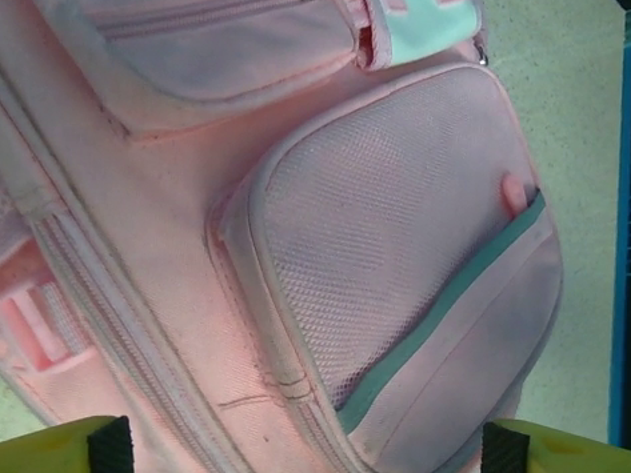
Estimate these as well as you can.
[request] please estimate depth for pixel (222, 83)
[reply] 162 mm
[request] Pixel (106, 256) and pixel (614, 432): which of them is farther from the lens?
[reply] pixel (614, 432)
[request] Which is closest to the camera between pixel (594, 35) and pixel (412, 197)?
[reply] pixel (412, 197)
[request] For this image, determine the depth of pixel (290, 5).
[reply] 184 mm
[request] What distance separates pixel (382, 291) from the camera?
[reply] 202 mm
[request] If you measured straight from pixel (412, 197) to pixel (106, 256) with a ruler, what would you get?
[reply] 129 mm
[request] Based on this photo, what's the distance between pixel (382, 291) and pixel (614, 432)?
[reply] 648 mm
